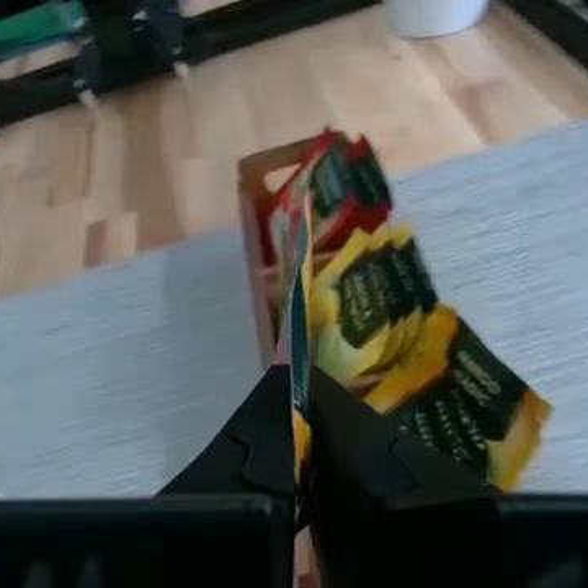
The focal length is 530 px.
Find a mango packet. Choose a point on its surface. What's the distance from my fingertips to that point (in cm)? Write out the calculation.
Where the fingertips would meet: pixel (303, 385), depth ≈ 10.9 cm
Mango packet: pixel (454, 397), depth ≈ 19.1 cm
Ahead = object depth - fingertip depth = 19.1 - 10.9 = 8.2 cm
Right of the fingertips ≈ 6.3 cm
Down from the fingertips ≈ 1.8 cm
Distance = √(ahead² + right² + down²) = √(8.2² + 6.3² + 1.8²) = 10.5 cm
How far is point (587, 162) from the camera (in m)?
0.34
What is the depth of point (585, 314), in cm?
27.3
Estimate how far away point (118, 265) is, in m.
0.39
